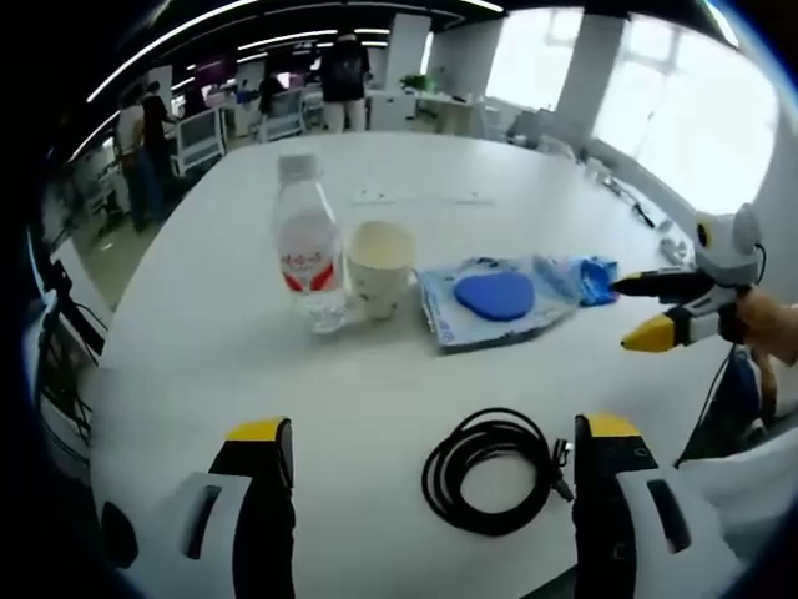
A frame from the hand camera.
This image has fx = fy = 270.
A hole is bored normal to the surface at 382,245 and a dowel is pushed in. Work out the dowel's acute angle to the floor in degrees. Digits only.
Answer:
65
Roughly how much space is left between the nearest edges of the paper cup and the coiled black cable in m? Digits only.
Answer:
0.121
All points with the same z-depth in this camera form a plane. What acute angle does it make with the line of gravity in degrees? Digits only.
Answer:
48
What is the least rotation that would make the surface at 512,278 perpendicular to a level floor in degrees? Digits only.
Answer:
84
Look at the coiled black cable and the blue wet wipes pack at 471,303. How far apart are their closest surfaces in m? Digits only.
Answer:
0.066
